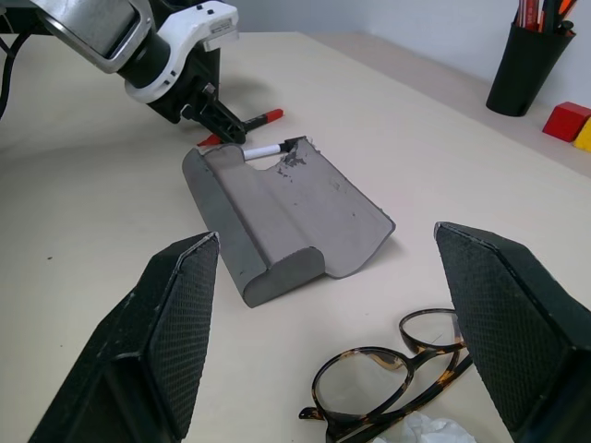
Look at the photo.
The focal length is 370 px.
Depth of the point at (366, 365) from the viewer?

approximately 21 cm

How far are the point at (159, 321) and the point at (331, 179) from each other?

approximately 26 cm

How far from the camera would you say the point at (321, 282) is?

approximately 25 cm

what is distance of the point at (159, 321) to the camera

approximately 6 cm

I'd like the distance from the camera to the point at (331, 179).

approximately 32 cm

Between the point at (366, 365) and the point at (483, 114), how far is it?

approximately 49 cm

